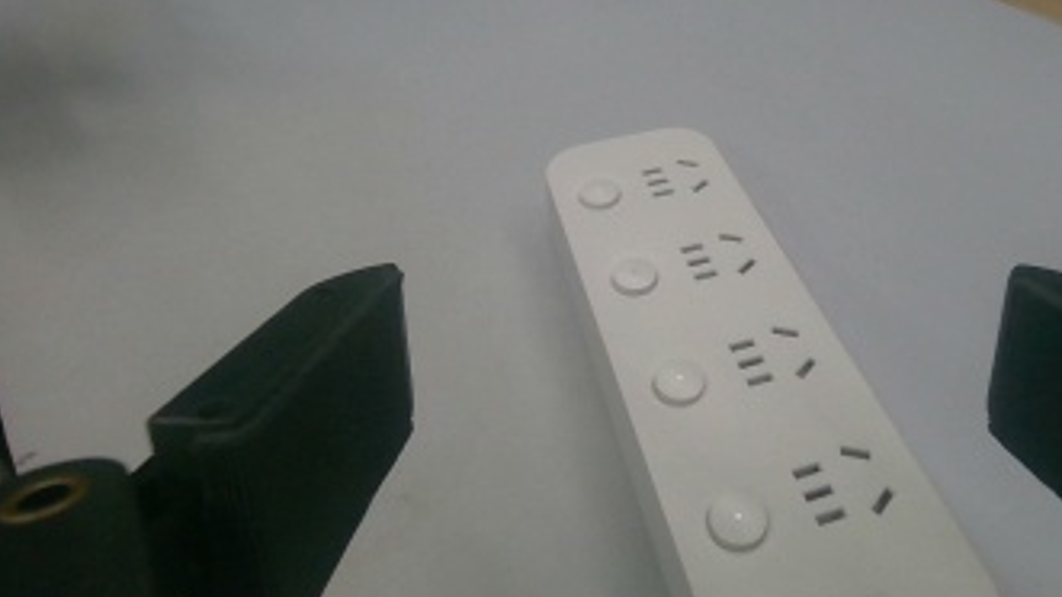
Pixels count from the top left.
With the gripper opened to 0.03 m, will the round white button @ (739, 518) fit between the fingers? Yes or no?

Yes.

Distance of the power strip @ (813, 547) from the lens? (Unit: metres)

0.166 m.

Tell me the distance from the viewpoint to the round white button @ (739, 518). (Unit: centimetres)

17.0 cm.

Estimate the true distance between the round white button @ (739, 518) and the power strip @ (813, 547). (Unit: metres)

0.018 m.

